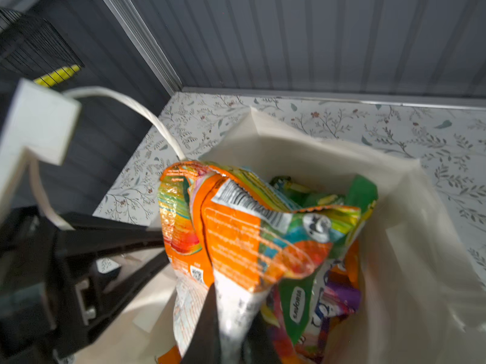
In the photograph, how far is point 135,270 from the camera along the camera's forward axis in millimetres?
146

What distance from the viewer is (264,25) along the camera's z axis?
0.443m

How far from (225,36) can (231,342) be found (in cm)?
59.1

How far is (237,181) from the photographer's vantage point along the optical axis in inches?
3.58

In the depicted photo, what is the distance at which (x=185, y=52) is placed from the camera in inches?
23.89

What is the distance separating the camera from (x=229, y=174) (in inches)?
3.71

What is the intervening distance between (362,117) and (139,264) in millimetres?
467

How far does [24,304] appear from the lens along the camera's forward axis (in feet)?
0.248

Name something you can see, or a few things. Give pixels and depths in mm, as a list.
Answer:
- orange snack packet (235, 240): 77 mm

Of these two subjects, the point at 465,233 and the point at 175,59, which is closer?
the point at 465,233

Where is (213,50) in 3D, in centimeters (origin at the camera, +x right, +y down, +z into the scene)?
(-8.4, -34.3, 55.7)

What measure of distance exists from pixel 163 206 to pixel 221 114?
1.619 feet

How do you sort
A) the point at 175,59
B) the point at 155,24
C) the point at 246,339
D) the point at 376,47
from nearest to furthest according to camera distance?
the point at 246,339
the point at 376,47
the point at 155,24
the point at 175,59

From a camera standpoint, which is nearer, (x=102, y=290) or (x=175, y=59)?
(x=102, y=290)

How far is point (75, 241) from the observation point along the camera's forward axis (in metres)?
0.108

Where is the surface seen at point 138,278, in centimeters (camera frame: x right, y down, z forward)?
(-7.4, 6.4, 14.1)

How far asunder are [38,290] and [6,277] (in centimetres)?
1.8

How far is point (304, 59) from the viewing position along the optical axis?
1.547ft
